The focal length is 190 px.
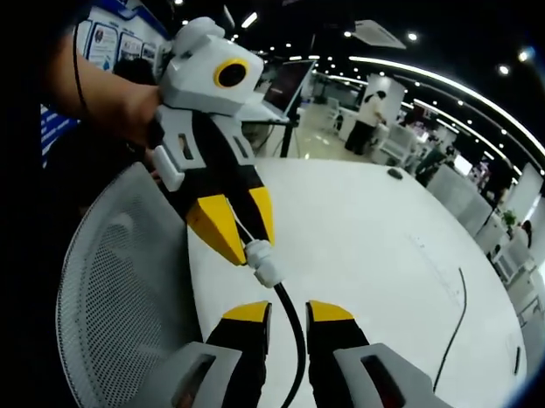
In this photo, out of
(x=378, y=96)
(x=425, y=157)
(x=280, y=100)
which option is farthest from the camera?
(x=378, y=96)

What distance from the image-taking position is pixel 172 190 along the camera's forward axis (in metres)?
0.107

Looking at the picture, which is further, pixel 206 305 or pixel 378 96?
pixel 378 96

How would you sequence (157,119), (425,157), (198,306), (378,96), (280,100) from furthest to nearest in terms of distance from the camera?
(378,96) > (425,157) > (280,100) > (198,306) > (157,119)

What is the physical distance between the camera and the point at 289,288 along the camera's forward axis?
28.4 cm

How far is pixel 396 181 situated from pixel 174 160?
97.6cm

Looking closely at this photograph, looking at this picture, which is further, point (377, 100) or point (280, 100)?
point (377, 100)

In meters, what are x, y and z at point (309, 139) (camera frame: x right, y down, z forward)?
(0.741, -1.335, 3.586)

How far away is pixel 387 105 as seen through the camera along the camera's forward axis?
14.525 ft

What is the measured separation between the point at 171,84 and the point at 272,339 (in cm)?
30.6

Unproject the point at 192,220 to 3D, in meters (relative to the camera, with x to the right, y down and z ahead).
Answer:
(-0.053, 0.010, 0.113)

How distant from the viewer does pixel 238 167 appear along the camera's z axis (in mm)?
136

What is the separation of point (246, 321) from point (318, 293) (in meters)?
0.244

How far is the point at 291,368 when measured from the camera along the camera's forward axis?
6.95 inches

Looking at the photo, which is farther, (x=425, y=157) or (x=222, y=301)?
(x=425, y=157)

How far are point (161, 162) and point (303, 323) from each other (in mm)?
275

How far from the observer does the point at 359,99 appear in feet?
15.181

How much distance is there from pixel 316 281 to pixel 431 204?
85.7 cm

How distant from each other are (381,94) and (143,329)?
404.2cm

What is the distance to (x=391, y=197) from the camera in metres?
0.626

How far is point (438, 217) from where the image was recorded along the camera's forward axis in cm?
60.6

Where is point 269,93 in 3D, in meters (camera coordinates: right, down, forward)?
(-0.017, -0.508, 0.736)

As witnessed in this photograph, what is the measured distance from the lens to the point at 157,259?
230 mm
